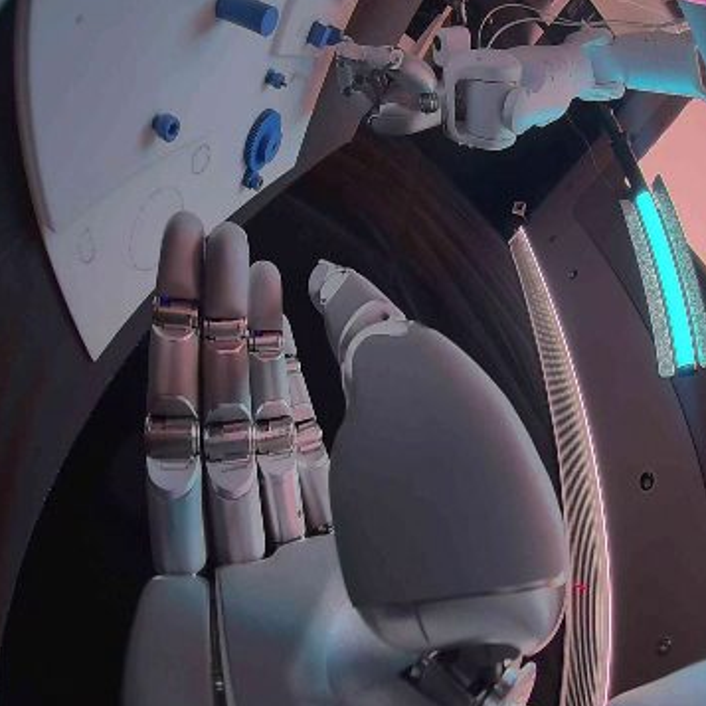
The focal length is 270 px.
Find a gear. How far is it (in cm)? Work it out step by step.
Pixel: (262, 147)
Edges: (241, 185), (278, 113)
Size in the image = sqrt((278 - 241)^2 + (185 - 113)^2) = 81 px
Actual size ≈ 8.0 cm
Depth = focal length * actual size / size in the image = 270 * 8.0 / 81 = 26.7 cm
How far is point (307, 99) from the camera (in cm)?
29.7
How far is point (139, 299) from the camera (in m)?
0.194
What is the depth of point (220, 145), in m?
0.193
